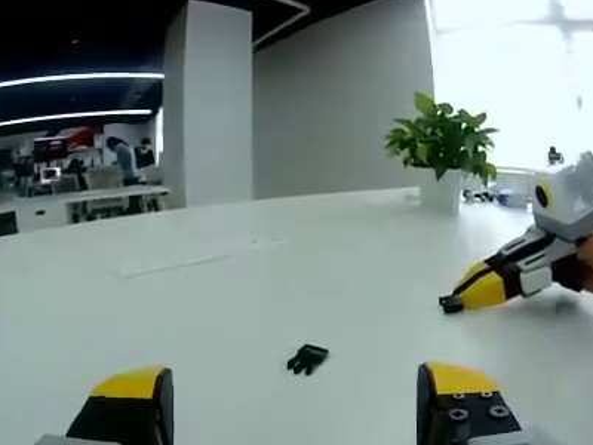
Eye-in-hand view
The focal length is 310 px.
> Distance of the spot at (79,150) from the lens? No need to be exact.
approx. 440 centimeters
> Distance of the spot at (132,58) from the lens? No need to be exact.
approx. 372 centimeters
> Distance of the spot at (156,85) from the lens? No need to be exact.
approx. 487 centimeters
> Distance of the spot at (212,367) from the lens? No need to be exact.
approx. 21 centimeters
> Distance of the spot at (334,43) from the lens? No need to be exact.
approx. 291 centimeters
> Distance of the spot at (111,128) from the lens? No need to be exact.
approx. 475 centimeters
